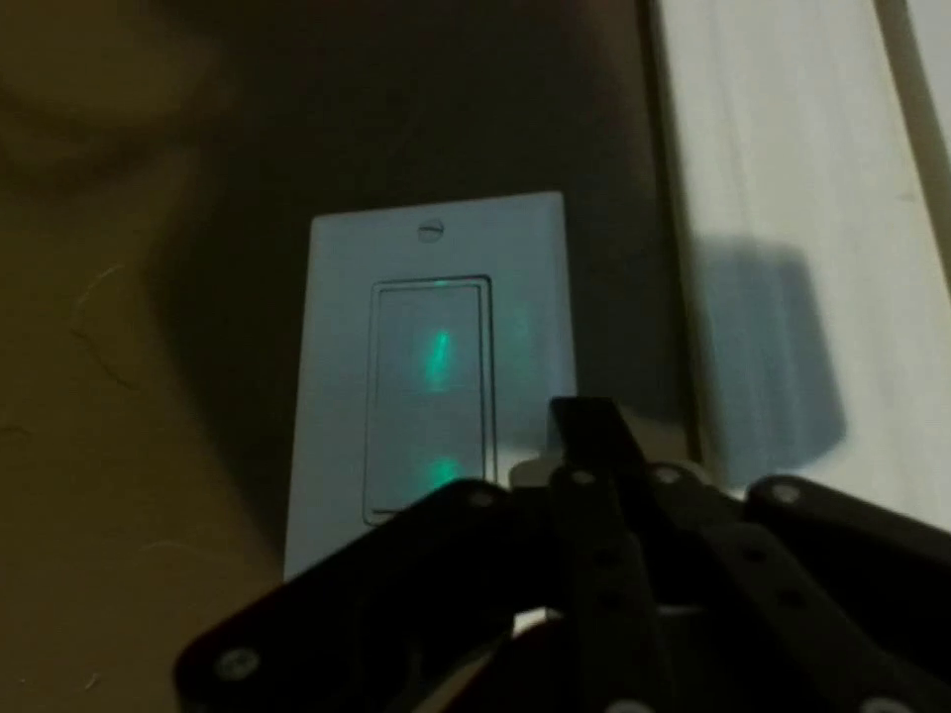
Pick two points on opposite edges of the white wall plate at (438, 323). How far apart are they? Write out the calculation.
True size ≈ 7.3 cm
Edge pixels: (298, 393), (574, 373)
Size in pixels = √((574 - 298)² + (393 - 373)²) = 277 px
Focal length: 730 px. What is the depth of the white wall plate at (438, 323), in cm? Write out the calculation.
Depth = focal length · true size / size in pixels = 730 · 7.3 / 277 = 19.2 cm
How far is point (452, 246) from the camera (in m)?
0.20
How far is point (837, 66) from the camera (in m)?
0.20
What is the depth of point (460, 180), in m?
0.21
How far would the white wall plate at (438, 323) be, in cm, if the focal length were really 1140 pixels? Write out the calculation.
Depth = focal length · true size / size in pixels = 1140 · 7.3 / 277 = 30.0 cm
